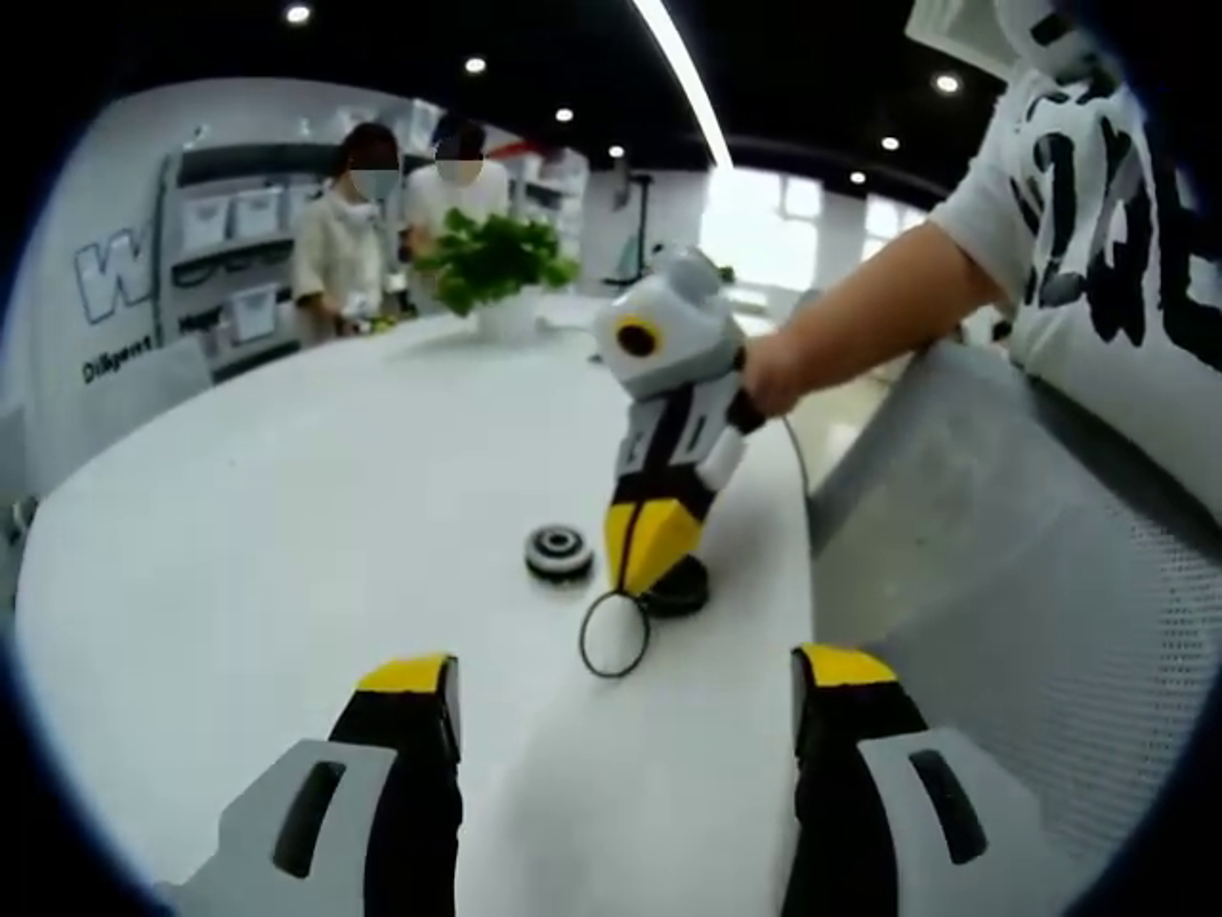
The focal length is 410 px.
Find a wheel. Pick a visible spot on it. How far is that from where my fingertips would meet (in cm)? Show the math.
Where the fingertips would meet: at (630, 660), depth ≈ 11.6 cm
Wheel: at (558, 551), depth ≈ 23.7 cm
Ahead = object depth − fingertip depth = 23.7 − 11.6 = 12.1 cm
Right of the fingertips ≈ -4.0 cm
Down from the fingertips ≈ -1.0 cm
Distance = √(ahead² + right² + down²) = √(12.1² + (-4.0)² + (-1.0)²) = 12.8 cm
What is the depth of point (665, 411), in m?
0.248
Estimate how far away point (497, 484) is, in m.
0.334
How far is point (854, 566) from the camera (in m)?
0.264
